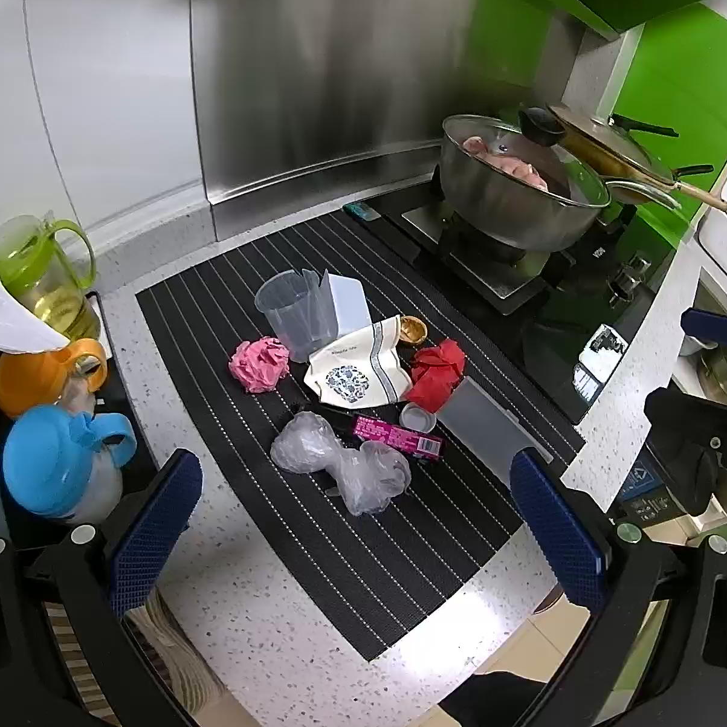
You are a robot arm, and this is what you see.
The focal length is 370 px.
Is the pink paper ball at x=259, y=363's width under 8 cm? Yes.
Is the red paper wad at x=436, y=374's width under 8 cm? Yes.
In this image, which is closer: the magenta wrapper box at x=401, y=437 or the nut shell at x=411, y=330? The magenta wrapper box is the nearer one.
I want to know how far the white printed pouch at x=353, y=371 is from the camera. I'd estimate 13.4 in.
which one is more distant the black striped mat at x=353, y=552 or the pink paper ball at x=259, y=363 The more distant is the pink paper ball.
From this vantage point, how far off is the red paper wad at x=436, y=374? I'd say 12.7 in.
